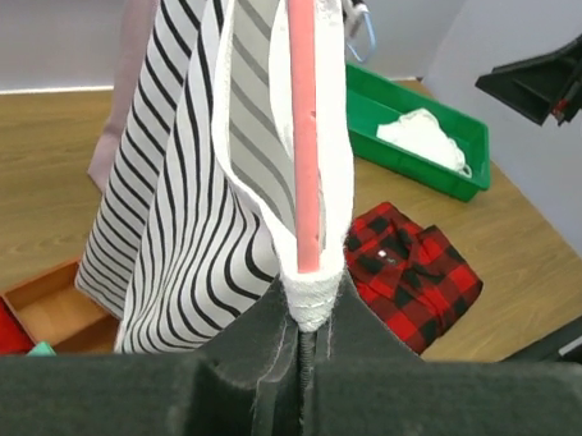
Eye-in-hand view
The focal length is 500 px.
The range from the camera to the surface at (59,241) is 0.691 metres.
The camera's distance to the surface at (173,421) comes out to 0.035 metres.
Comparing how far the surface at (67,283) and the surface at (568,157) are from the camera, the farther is the surface at (568,157).
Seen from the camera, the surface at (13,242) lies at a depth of 0.672 metres.
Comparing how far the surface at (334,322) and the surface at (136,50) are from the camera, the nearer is the surface at (334,322).
